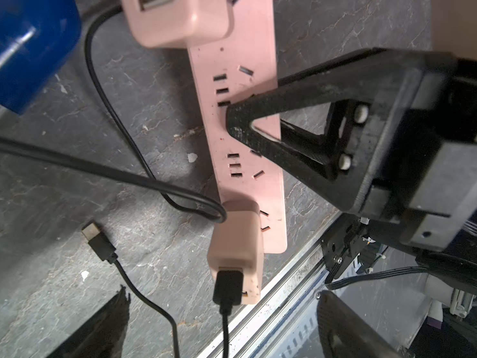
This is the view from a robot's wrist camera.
Q: State the lateral offset of the black plug located at x=229, y=279 with respect to the gripper tips.
A: right 0.3 centimeters
Q: Find the distance between the black plug located at x=229, y=279 and the camera.
A: 10.8 centimeters
